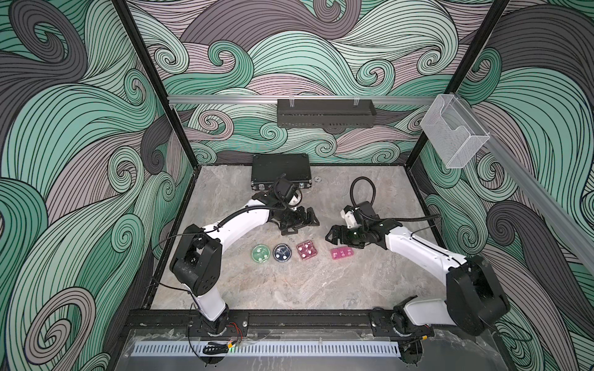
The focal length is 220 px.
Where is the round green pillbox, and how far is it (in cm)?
(260, 253), 90.3 cm
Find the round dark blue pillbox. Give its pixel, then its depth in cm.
(281, 253), 90.4 cm
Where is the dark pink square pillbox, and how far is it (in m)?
(306, 249), 0.911 m
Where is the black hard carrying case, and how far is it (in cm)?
(293, 169), 115.4 cm
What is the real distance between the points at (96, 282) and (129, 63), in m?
0.716
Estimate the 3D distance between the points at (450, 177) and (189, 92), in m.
1.181
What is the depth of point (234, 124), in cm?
109.5
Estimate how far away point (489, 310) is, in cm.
42.5
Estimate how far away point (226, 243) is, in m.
0.499
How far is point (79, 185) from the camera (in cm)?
59.5
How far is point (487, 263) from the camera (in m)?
0.441
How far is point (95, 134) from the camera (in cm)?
64.6
